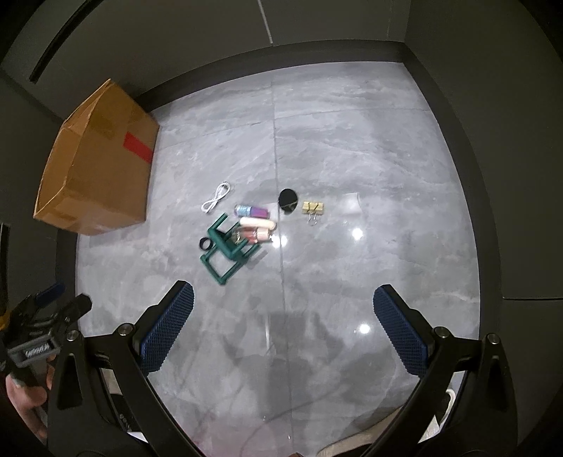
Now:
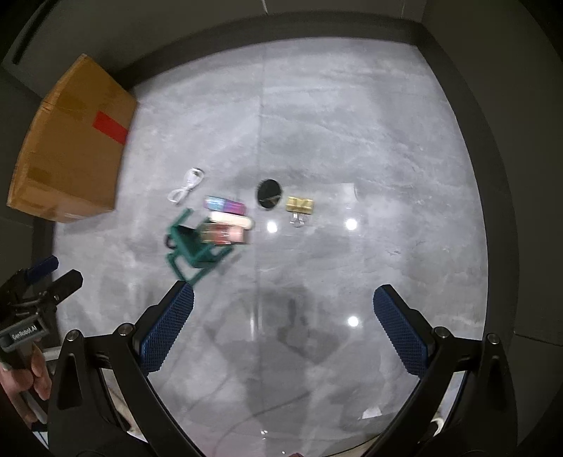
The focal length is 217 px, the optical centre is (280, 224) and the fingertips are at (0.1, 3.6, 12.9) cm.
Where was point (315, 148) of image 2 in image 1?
[322, 162]
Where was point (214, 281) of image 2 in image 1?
[246, 274]
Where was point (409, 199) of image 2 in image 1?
[400, 197]
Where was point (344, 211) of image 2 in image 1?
[348, 211]
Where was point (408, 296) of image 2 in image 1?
[406, 276]
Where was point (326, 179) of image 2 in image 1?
[332, 186]
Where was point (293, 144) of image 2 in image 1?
[303, 159]
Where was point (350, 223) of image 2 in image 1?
[354, 220]
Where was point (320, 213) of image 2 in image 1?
[329, 213]
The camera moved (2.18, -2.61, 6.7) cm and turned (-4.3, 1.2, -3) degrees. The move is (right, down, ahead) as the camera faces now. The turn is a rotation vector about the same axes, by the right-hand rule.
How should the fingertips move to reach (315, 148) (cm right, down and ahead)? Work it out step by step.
Match in image 1: (322, 162)
Lens distortion: small
Without the rotation = (322, 162) rotated by (4.3, -1.2, 3) degrees = (322, 147)
Shift in x = 322 - 315 = 7 px, too small to triangulate
Depth by eye ≈ 31.4 cm
Right of the camera ≈ 5.3 cm
Down from the camera ≈ -11.6 cm
Offset = (right, down, depth) - fingertips = (5.3, -11.6, 31.4) - (0.1, 3.6, 12.9) = (5.2, -15.2, 18.5) cm
Would the fingertips close on that exact spot? no
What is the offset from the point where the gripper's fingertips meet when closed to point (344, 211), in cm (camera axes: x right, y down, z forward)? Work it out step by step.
Match in image 1: (348, 211)
Lens distortion: small
Without the rotation = (348, 211) rotated by (4.3, -1.2, 3) degrees = (344, 198)
Shift in y = 198 - 211 = -13 px
Pixels from centre = 198 - 224 = -26 px
Depth = (focal length * move down - pixels from centre * move ahead) / shift = (217 * (-2.61) - (-26) * 6.7) / (-13) = (-566.37 - (-174.2)) / (-13) = -392.17 / (-13) = 30.2 cm
Right of the camera ≈ 9.1 cm
Down from the camera ≈ -1.9 cm
Offset = (right, down, depth) - fingertips = (9.1, -1.9, 30.2) - (0.1, 3.6, 12.9) = (9.0, -5.5, 17.3) cm
Would the fingertips close on that exact spot? no
